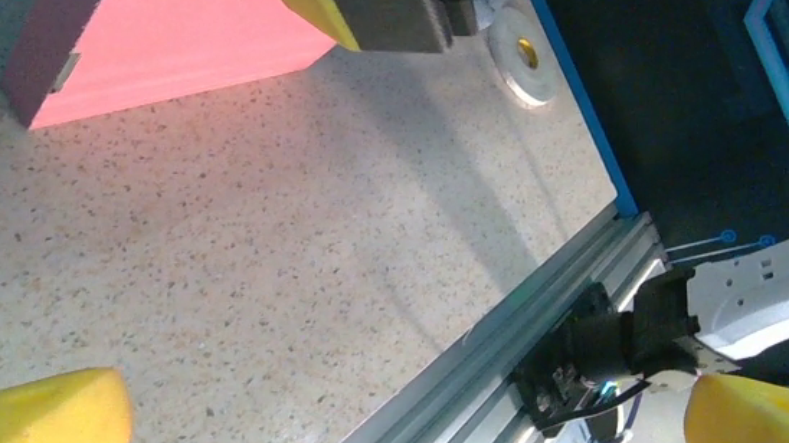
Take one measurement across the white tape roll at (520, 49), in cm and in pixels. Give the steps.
Physical span ≈ 12.1 cm
Edges: (500, 10), (547, 103)
Span in the image = √((547 − 500)² + (103 − 10)²) = 104 px
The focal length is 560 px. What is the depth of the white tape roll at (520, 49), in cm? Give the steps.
Depth = focal length × physical span / span in the image = 560 × 12.1 / 104 = 65.2 cm
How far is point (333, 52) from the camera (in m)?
0.454
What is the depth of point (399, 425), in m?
0.396
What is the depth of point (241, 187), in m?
0.360
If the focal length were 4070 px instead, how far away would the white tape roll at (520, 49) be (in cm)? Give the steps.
Depth = focal length × physical span / span in the image = 4070 × 12.1 / 104 = 473.5 cm
